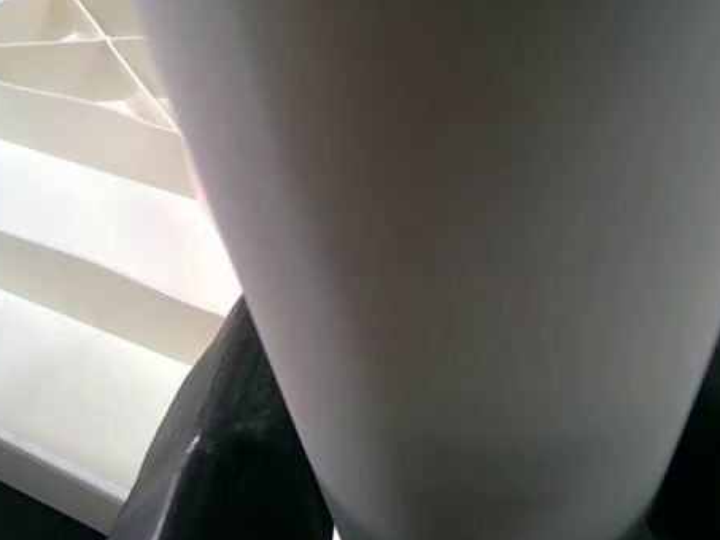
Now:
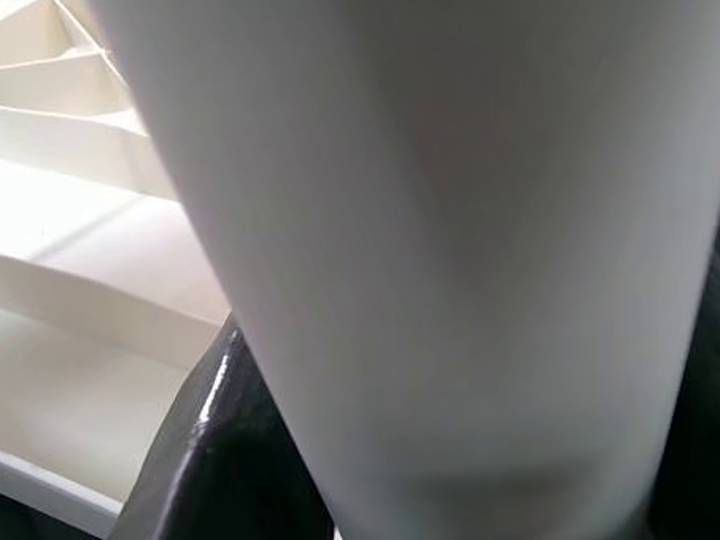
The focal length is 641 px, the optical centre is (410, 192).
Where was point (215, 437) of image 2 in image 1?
on the gripper
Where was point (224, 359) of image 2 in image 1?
on the gripper
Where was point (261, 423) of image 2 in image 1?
on the gripper
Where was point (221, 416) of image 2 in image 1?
on the gripper
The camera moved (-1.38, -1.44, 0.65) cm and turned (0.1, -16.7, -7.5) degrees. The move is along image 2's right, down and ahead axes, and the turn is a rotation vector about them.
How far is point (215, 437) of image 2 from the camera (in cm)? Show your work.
Same point in image 1: it moves with the camera, so can't triangulate
Depth: about 5.8 cm
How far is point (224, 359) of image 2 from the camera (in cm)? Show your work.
Same point in image 1: it moves with the camera, so can't triangulate
Depth: about 6.6 cm
